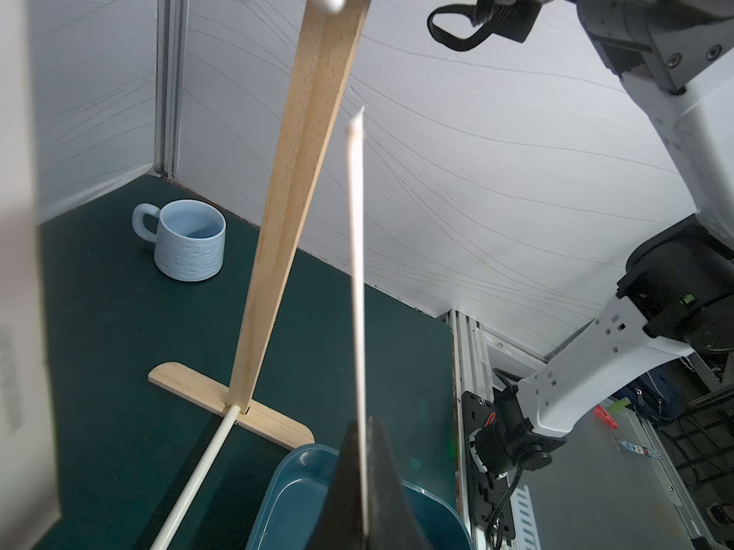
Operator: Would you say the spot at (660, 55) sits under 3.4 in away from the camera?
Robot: no
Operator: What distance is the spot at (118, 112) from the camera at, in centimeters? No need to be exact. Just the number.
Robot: 50
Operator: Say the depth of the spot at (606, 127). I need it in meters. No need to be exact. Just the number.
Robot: 0.49
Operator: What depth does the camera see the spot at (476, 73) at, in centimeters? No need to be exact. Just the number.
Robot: 48
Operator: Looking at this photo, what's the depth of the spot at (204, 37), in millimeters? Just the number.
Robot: 531
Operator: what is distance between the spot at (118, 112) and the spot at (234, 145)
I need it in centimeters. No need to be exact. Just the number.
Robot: 19
